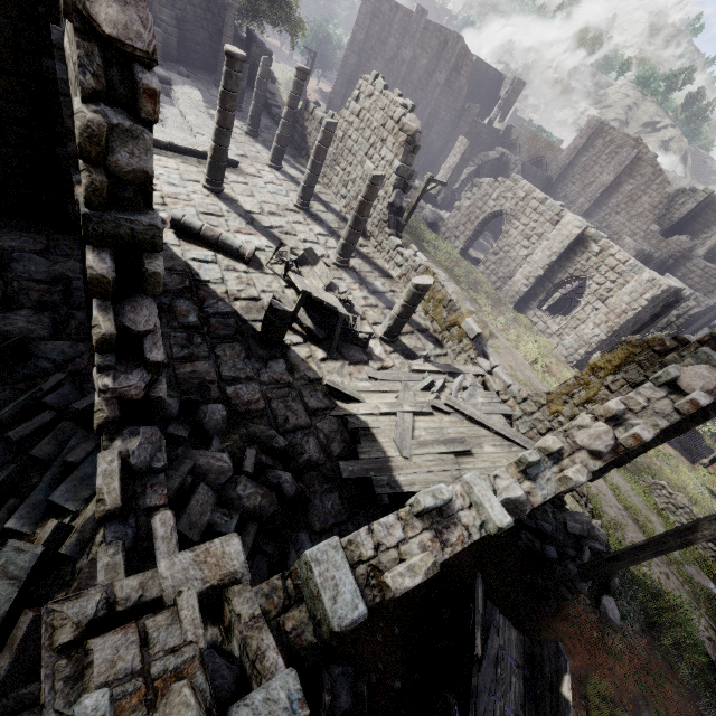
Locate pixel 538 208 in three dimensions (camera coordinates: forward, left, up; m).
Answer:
(21.22, -10.71, 8.85)

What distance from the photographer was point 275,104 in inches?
867

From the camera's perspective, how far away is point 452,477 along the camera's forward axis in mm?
7254

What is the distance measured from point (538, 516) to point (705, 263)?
33.4 metres

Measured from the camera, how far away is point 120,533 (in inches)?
145

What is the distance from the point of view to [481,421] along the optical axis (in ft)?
28.3

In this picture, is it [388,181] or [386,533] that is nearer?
[386,533]

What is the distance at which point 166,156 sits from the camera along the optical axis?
1256 cm

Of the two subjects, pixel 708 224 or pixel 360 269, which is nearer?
pixel 360 269

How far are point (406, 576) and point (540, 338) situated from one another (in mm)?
19771

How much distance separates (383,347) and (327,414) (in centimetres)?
343

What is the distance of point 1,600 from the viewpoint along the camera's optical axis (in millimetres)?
3475

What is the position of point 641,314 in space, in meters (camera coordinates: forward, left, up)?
(18.33, -14.52, 2.21)

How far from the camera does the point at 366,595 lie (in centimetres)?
403

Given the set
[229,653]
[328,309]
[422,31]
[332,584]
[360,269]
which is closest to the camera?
[229,653]

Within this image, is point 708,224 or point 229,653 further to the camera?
point 708,224

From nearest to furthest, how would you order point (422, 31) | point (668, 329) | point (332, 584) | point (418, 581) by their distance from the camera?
point (332, 584)
point (418, 581)
point (668, 329)
point (422, 31)

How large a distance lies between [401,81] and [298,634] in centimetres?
4795

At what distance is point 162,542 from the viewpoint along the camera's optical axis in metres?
3.77

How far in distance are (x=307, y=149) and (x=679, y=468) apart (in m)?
24.5

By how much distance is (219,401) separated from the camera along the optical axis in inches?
272

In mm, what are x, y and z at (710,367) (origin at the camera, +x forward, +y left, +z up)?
(6180, -6093, -164)

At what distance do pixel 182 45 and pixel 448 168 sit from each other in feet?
68.2
